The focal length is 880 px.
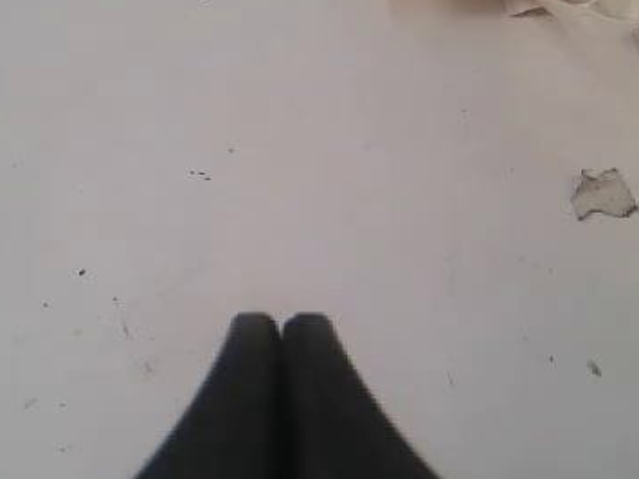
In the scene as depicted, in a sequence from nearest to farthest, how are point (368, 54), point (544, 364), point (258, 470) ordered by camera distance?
1. point (258, 470)
2. point (544, 364)
3. point (368, 54)

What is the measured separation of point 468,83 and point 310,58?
69 mm

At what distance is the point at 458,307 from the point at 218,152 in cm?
11.4

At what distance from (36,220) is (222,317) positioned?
86 mm

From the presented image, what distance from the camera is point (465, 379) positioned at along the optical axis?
0.907 ft

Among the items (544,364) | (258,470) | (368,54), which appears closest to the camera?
(258,470)

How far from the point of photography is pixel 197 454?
84 millimetres

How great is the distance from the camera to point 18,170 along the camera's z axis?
34.5cm

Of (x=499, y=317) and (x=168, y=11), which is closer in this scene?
(x=499, y=317)

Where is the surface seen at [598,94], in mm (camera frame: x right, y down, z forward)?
(109, -57, 352)

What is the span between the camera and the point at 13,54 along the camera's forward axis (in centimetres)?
39.3

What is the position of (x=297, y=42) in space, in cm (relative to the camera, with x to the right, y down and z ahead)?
(-0.9, -8.7, 38.7)

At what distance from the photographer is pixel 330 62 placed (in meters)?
0.377

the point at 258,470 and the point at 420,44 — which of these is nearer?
the point at 258,470

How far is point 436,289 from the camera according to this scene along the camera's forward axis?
0.297 metres

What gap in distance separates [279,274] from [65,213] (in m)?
0.087

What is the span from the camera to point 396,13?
393mm

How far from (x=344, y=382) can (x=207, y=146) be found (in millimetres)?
258

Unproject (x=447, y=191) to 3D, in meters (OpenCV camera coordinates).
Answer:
(0.046, -0.017, 0.324)

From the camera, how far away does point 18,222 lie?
326 mm

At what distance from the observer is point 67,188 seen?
1.104 feet

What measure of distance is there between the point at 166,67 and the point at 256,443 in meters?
0.316

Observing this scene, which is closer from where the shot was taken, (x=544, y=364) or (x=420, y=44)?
(x=544, y=364)
